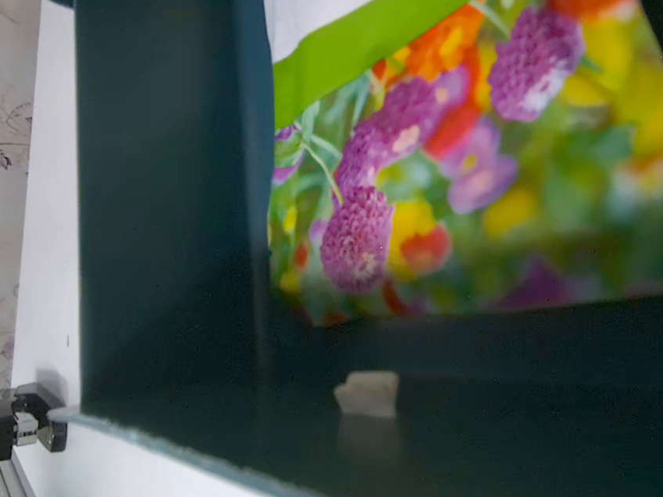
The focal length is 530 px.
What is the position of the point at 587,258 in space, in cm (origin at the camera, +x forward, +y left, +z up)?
(8.9, -4.4, -0.1)

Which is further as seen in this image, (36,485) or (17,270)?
(17,270)

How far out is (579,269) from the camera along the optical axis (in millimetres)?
90

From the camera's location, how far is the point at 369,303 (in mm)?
129

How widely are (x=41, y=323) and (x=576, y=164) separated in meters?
0.475

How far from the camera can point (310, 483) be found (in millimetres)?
76

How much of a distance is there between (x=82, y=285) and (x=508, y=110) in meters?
0.126

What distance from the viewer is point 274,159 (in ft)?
0.585

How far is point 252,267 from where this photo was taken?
0.624ft

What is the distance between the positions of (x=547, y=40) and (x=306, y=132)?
2.97 inches

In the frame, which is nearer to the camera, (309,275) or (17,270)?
(309,275)

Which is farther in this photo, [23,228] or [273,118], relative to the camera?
[23,228]

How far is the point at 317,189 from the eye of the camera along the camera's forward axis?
145 millimetres

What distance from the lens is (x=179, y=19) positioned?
0.579 ft

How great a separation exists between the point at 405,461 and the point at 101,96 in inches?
5.34

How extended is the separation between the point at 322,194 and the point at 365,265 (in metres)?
0.026

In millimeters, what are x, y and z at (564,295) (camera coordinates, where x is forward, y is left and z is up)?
(94, -42, -8)

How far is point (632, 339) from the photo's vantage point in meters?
0.094

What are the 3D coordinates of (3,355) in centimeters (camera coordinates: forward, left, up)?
(60.3, 35.8, -10.6)

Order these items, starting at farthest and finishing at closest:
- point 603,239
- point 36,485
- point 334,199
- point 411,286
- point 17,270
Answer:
point 17,270 > point 36,485 > point 334,199 > point 411,286 > point 603,239

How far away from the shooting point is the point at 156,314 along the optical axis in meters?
0.168

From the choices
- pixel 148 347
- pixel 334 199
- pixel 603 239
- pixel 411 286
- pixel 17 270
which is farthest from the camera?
pixel 17 270

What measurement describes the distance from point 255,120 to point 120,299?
71 millimetres
